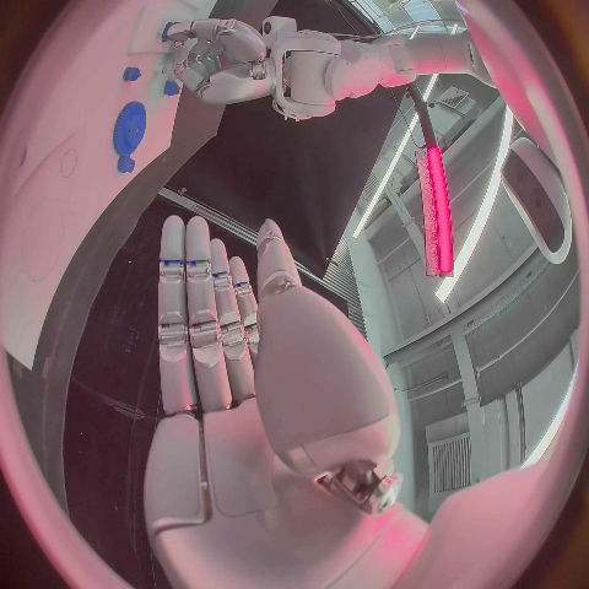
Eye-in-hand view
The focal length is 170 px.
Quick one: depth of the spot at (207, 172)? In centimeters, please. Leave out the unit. 83.7
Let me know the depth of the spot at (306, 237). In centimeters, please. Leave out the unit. 128.1
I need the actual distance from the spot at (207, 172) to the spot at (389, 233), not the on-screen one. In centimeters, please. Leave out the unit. 301.3
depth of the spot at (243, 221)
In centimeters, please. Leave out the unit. 106.1
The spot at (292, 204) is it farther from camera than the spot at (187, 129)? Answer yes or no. yes
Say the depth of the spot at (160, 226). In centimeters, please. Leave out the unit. 68.3
